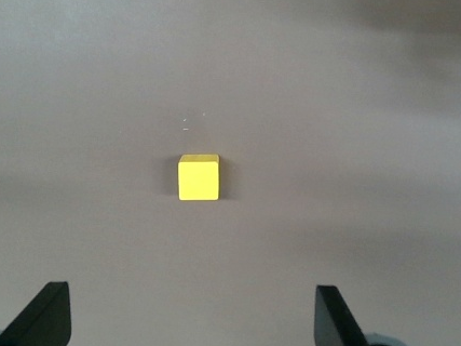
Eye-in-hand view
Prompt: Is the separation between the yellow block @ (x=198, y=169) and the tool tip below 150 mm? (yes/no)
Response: No.

